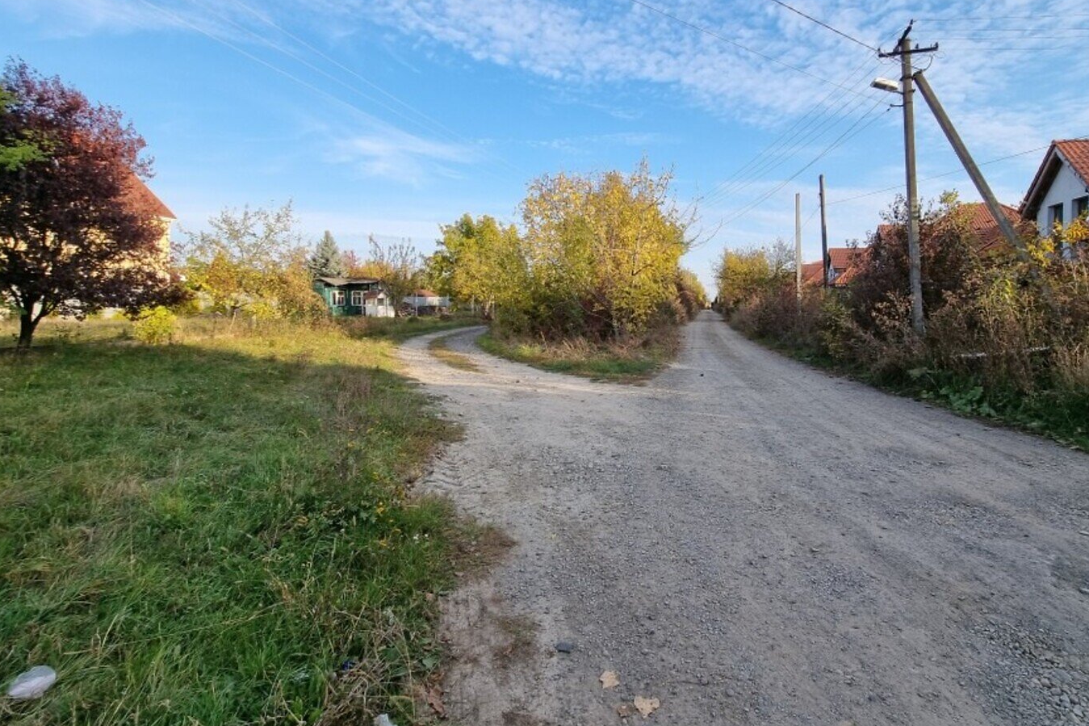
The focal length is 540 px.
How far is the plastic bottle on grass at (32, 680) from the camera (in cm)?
209.6
